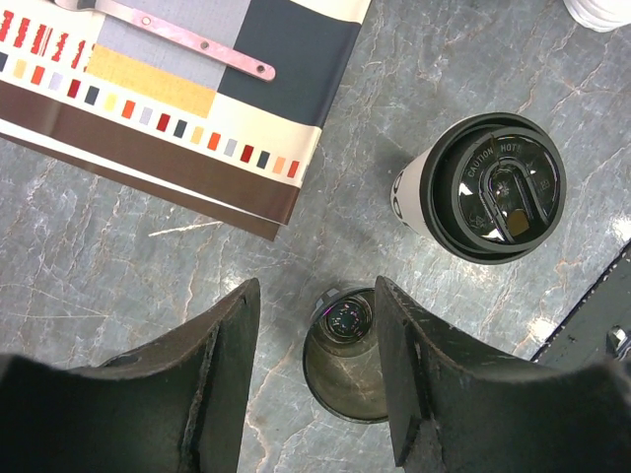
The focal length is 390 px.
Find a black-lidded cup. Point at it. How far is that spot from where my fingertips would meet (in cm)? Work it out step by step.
Where the fingertips would meet: pixel (316, 286), depth: about 14.9 cm
Black-lidded cup: pixel (483, 192), depth: about 21.3 cm
Forward = object depth - fingertip depth = 21.3 - 14.9 = 6.4 cm
Right of the fingertips: about 9.2 cm
Down from the fingertips: about -4.4 cm
Straight-line distance = sqrt(forward^2 + right^2 + down^2) = sqrt(6.4^2 + 9.2^2 + (-4.4)^2) = 12.0 cm
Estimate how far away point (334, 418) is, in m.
0.342
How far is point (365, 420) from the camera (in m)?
0.247
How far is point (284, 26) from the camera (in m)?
0.313
